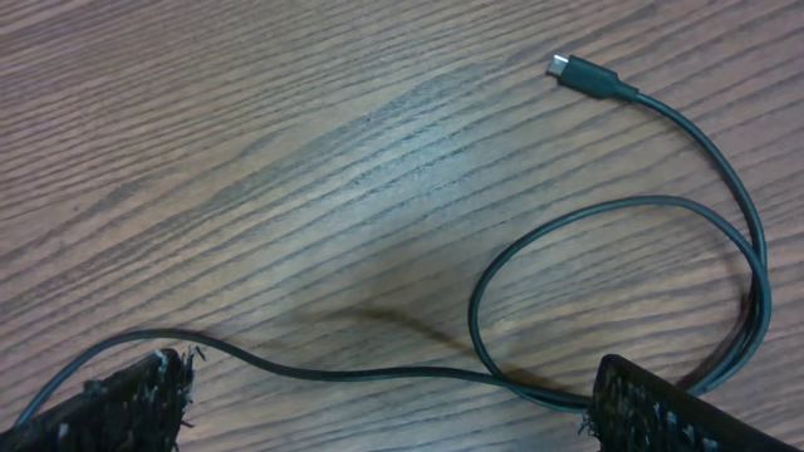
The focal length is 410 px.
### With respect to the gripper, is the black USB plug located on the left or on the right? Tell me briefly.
The black USB plug is positioned to the gripper's right.

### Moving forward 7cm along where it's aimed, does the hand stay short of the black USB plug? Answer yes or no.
yes

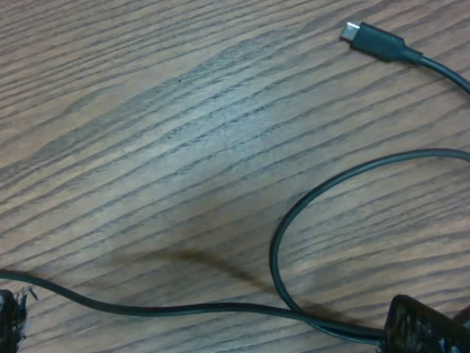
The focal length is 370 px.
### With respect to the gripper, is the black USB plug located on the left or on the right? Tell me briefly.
The black USB plug is positioned to the gripper's right.

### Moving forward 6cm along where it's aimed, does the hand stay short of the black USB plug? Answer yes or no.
yes

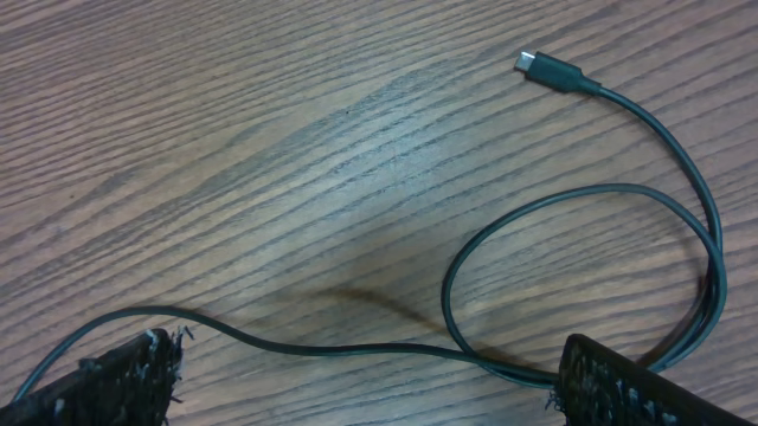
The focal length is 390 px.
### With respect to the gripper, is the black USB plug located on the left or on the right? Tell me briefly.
The black USB plug is positioned to the gripper's right.

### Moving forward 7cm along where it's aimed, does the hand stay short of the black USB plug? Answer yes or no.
yes

